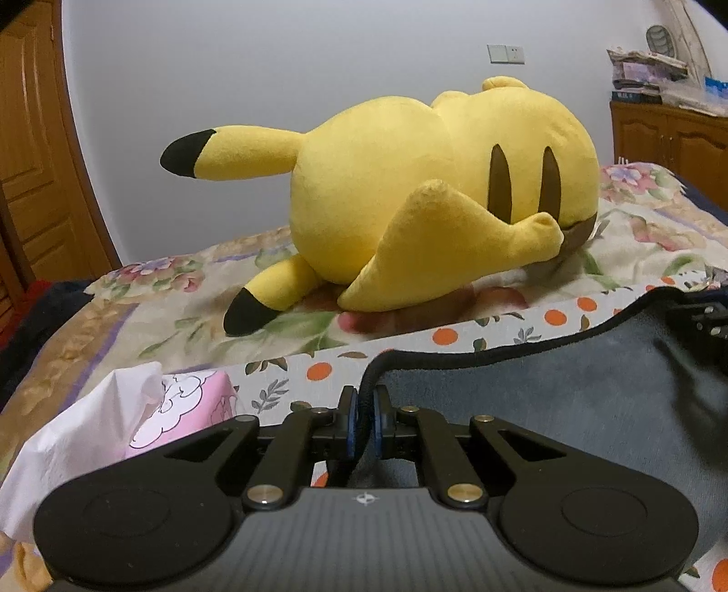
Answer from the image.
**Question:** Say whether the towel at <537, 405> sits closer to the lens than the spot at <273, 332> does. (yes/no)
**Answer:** Yes

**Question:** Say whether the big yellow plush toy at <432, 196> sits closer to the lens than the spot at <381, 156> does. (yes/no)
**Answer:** Yes

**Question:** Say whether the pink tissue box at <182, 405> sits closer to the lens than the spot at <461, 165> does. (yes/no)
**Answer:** Yes

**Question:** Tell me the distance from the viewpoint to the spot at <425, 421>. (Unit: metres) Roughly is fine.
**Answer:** 0.10

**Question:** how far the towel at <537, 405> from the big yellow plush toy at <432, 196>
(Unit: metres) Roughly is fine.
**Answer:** 0.16

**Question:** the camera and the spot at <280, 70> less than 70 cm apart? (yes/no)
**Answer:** No

